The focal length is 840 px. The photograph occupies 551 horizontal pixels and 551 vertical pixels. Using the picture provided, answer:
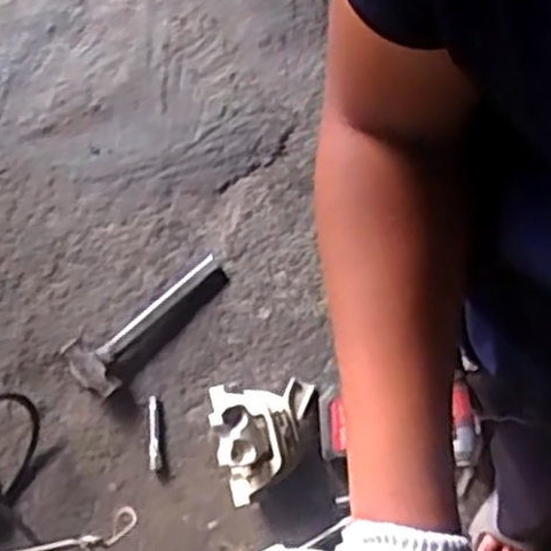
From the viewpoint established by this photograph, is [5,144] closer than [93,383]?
No

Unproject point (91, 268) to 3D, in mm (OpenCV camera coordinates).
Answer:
(-325, -13, 1508)

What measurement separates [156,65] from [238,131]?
20.2cm

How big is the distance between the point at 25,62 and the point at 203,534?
90.8 cm

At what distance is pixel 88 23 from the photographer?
1574 mm

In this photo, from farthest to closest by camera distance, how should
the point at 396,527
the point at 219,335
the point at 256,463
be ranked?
the point at 219,335, the point at 256,463, the point at 396,527

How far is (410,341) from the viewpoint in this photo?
1.523 ft

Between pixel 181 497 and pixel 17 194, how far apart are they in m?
0.606

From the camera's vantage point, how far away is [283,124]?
1.521m

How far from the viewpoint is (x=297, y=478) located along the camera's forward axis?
1390 mm

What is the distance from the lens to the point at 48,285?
1.510 m

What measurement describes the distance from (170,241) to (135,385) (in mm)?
261

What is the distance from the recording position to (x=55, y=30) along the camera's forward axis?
1.583 m

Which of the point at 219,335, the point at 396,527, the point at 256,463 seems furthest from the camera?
the point at 219,335

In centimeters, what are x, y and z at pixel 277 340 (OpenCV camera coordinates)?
(0.4, 11.3, 146.7)

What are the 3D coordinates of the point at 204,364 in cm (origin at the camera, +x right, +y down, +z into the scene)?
(-12.1, 15.2, 145.6)

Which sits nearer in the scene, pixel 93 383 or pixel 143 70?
pixel 93 383

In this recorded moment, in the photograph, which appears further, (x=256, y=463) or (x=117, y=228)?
(x=117, y=228)

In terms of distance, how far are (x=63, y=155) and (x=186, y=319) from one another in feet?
1.231

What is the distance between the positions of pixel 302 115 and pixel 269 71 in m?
0.105

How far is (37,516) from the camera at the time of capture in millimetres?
1430

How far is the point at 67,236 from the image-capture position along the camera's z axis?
1.518 m

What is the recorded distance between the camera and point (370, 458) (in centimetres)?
46.5
